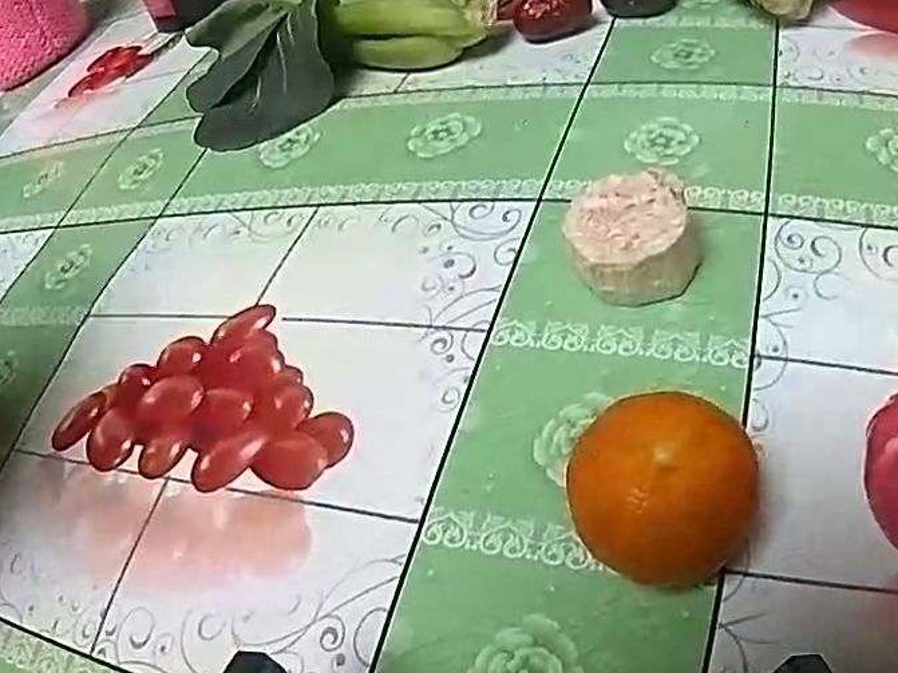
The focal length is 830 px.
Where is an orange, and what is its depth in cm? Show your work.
Pixel: (661, 479)
Endpoints: (578, 440), (747, 534)
Size in pixels = sqrt((747 - 578)**2 + (534 - 440)**2) = 193 px
True size ~ 3.2 cm
Distance from the camera = focal length * true size / size in pixels = 830 * 3.2 / 193 = 13.8 cm
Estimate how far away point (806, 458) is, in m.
0.151
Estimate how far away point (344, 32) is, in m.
0.257
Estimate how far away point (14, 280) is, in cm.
25.7
